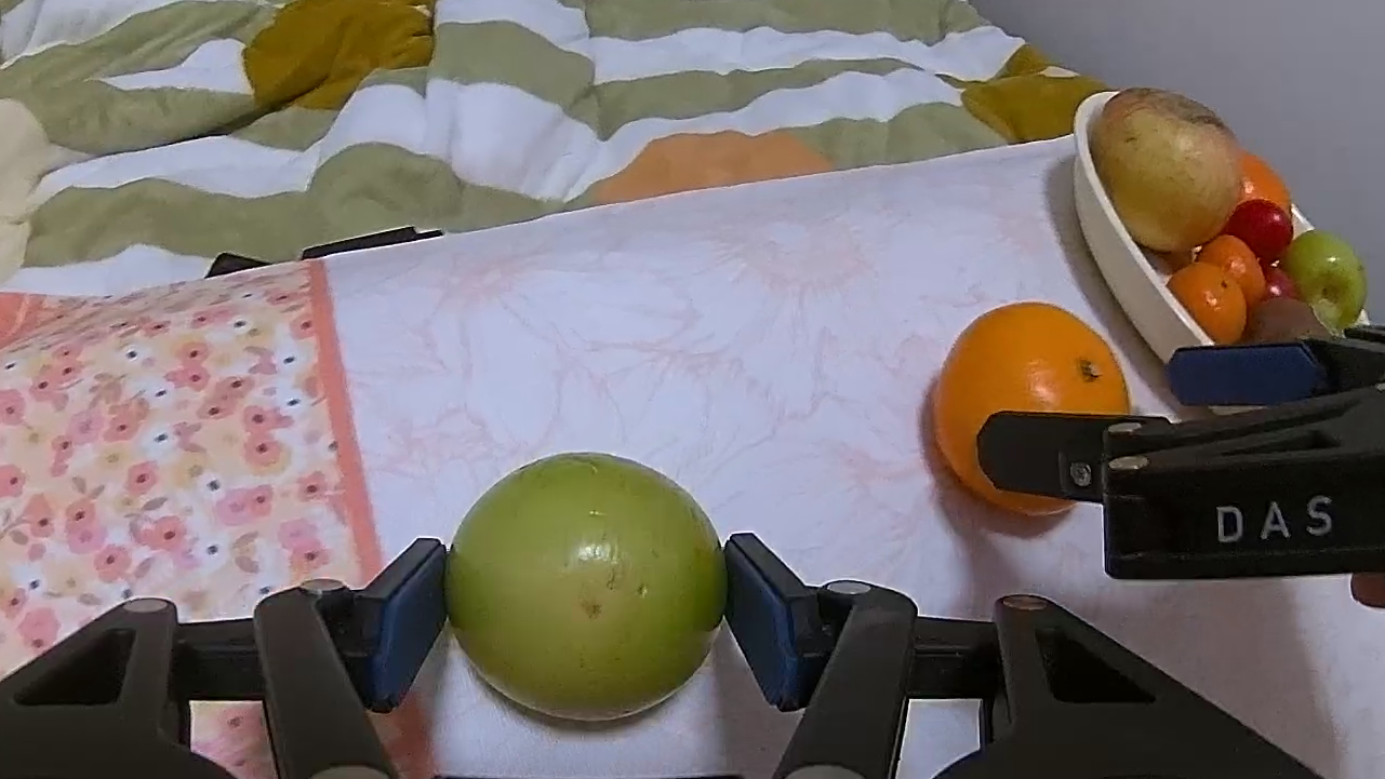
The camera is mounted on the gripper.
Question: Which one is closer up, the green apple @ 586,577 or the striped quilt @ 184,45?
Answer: the green apple

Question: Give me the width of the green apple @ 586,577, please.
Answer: ~4.8 centimetres

